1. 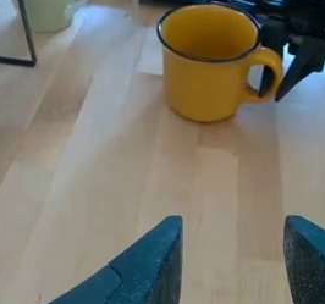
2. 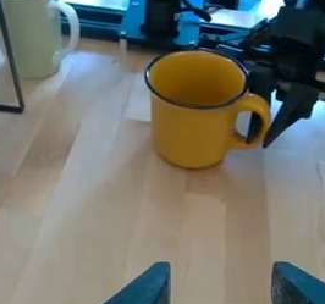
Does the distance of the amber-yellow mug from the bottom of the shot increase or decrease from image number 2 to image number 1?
Increase
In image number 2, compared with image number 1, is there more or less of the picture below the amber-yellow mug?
Less
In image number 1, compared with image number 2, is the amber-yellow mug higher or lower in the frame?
Higher
